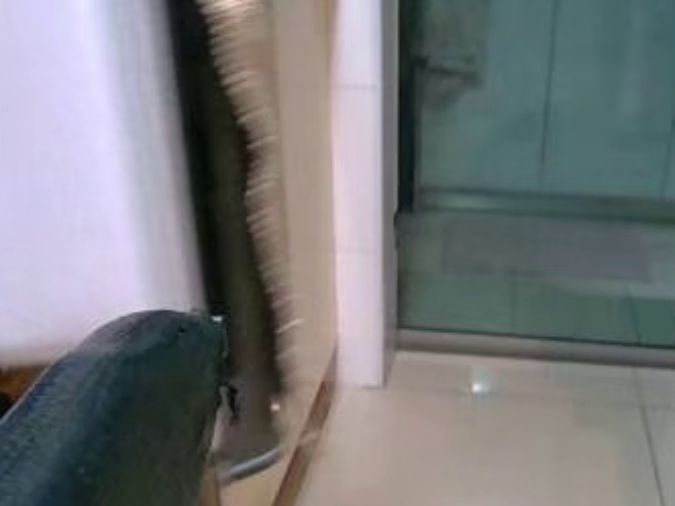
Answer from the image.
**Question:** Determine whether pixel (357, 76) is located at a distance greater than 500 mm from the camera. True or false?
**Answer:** true

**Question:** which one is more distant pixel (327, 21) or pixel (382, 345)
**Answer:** Pixel (382, 345) is more distant.

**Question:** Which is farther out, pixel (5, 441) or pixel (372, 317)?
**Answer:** It's pixel (372, 317).

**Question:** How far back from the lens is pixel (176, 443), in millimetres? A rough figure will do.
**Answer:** Approximately 85 mm.

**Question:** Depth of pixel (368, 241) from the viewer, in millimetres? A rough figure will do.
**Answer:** 1248 mm, roughly.

